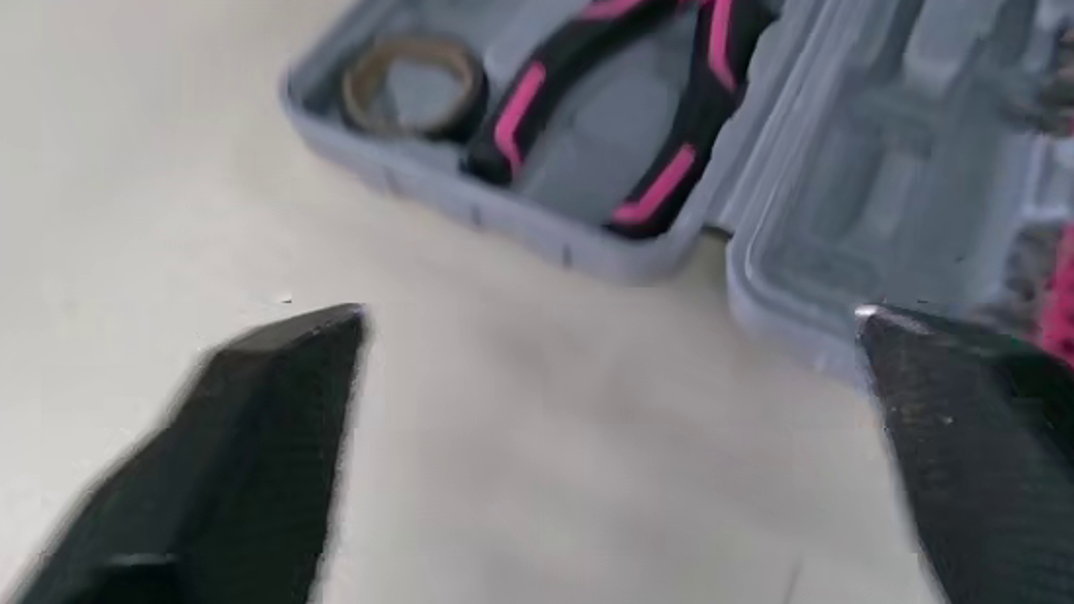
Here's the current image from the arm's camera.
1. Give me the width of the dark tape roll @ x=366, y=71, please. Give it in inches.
1.7 inches
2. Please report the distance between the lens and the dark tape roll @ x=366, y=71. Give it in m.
0.221 meters
